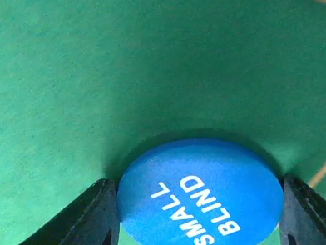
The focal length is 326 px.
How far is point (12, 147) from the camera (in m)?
0.090
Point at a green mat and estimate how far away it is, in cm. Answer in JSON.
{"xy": [55, 48], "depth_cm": 7.4}
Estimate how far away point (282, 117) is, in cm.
8.0
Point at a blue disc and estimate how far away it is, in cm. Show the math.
Location: (196, 208)
Edges: (117, 199), (283, 199)
Size in pixels = 283 - 117 = 166 px
True size ≈ 4.6 cm
Distance from the camera = focal length × true size / size in pixels = 326 × 4.6 / 166 = 9.0 cm
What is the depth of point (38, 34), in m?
0.072
